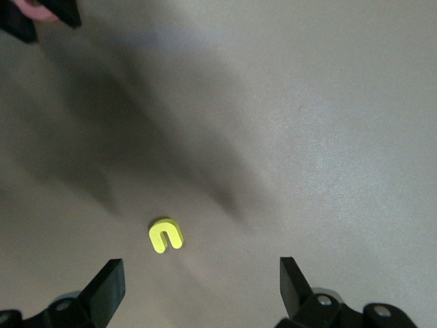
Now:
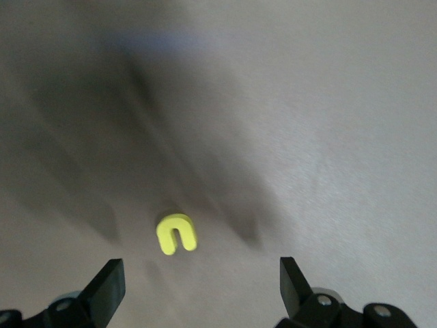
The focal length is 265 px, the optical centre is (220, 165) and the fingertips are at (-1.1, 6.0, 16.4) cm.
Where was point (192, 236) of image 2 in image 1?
[178, 237]
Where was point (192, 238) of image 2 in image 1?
[178, 239]
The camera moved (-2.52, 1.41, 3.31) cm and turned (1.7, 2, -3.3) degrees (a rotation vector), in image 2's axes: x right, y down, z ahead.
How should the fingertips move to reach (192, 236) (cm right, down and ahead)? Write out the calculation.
Same point in image 1: (178, 237)
Lens distortion: small
Corrected for the turn = (178, 237) rotated by (-1.7, -2, 3.3) degrees = (164, 243)
Shift in x = 164 − 192 = -28 px
Pixels from centre = 164 − 220 = -56 px
Depth = (focal length × move right − pixels from centre × move ahead) / shift = (265 × (-2.52) − (-56) × 3.31) / (-28) = (-667.8 − (-185.36)) / (-28) = -482.44 / (-28) = 17.2 cm
Right of the camera = (x − centre x) × depth / focal length = (192 − 220) × 17.2 / 265 = -1.8 cm
Down from the camera = (y − centre y) × depth / focal length = (236 − 165) × 17.2 / 265 = 4.6 cm
From the fingertips = (right, down, depth) − fingertips = (-1.8, 4.6, 17.2) − (-1.1, 6.0, 16.4) = (-0.7, -1.4, 0.8) cm
Between the fingers? maybe
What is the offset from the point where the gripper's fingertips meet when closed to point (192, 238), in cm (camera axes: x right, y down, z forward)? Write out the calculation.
Same point in image 1: (178, 239)
Lens distortion: small
Corrected for the turn = (178, 239) rotated by (-1.7, -2, 3.3) degrees = (164, 245)
Shift in x = 164 − 192 = -28 px
Pixels from centre = 164 − 220 = -56 px
Depth = (focal length × move right − pixels from centre × move ahead) / shift = (265 × (-2.52) − (-56) × 3.31) / (-28) = (-667.8 − (-185.36)) / (-28) = -482.44 / (-28) = 17.2 cm
Right of the camera = (x − centre x) × depth / focal length = (192 − 220) × 17.2 / 265 = -1.8 cm
Down from the camera = (y − centre y) × depth / focal length = (238 − 165) × 17.2 / 265 = 4.7 cm
From the fingertips = (right, down, depth) − fingertips = (-1.8, 4.7, 17.2) − (-1.1, 6.0, 16.4) = (-0.7, -1.3, 0.8) cm
Between the fingers? maybe
